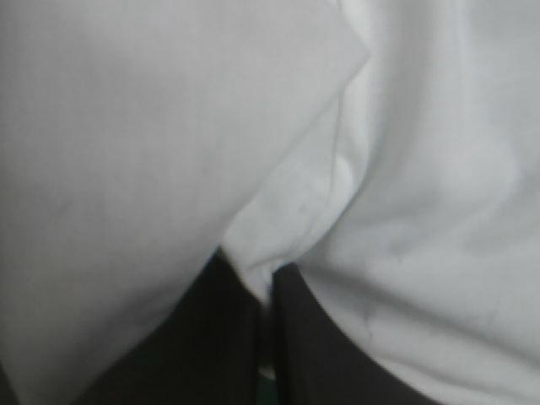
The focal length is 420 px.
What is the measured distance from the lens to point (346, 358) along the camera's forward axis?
0.233 ft

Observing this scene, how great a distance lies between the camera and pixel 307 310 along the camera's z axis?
0.290 feet

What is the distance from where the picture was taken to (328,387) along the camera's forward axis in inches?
2.44

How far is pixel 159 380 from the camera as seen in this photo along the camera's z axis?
6.4cm

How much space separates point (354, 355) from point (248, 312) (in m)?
0.03

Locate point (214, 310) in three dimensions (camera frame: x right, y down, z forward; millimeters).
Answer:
(-11, 27, 88)

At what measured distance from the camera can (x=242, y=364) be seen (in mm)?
69

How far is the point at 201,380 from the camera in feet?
0.21

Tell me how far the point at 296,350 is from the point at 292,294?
0.84 inches

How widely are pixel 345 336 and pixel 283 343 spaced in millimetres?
12

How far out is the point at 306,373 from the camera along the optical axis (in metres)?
0.07

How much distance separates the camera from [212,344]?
0.08 metres

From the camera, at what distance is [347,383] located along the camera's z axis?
0.06 m

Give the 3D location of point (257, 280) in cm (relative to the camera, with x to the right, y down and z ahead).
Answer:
(-0.2, 2.4, 10.3)

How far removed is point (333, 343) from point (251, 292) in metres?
0.03

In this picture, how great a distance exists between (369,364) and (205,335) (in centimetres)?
3.0

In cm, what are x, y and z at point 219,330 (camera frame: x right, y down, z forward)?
(-0.9, 2.9, 8.1)
